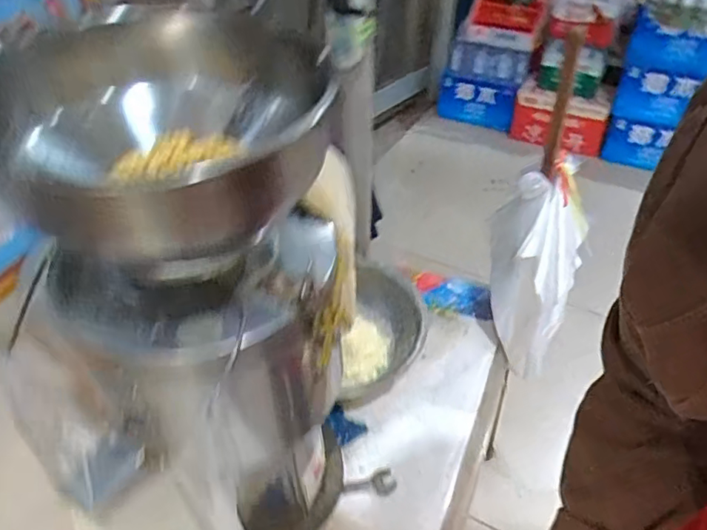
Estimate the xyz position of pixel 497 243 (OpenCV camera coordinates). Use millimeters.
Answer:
(244, -37, 945)

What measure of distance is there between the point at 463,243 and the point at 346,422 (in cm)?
133.4

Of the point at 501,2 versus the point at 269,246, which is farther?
the point at 501,2

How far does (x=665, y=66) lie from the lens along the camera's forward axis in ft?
7.047

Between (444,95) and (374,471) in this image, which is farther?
(444,95)

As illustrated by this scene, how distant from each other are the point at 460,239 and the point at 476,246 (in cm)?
6.5

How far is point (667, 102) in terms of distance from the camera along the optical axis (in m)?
2.221

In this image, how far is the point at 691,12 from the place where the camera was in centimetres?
212.8

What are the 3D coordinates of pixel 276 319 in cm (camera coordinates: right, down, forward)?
(-5.9, 4.2, 43.8)

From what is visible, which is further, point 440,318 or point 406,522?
point 440,318

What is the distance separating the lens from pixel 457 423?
2.882 ft

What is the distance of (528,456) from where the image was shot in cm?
138.2

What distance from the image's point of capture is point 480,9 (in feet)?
7.946

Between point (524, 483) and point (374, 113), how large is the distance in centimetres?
186.0

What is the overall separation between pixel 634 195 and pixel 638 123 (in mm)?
301

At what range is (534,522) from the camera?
4.234 ft

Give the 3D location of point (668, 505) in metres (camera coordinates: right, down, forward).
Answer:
(0.224, 0.171, 0.394)

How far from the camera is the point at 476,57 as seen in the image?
2.496 metres

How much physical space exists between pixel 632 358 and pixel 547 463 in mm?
1102

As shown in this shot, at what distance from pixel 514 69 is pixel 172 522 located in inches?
100.20

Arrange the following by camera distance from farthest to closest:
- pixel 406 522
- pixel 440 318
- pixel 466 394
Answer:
1. pixel 440 318
2. pixel 466 394
3. pixel 406 522

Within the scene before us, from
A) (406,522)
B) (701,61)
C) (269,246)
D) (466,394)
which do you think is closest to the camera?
(269,246)

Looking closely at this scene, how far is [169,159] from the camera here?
48.9cm
